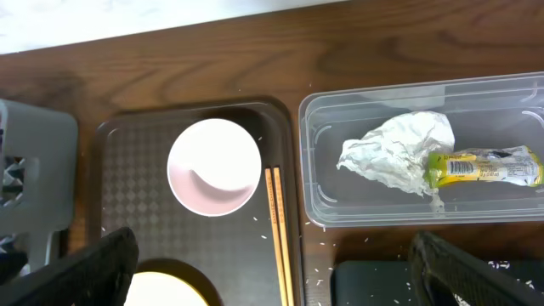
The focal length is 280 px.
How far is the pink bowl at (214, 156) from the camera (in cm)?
35.3
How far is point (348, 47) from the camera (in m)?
0.385
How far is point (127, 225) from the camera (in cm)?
39.5
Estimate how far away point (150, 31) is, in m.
0.431
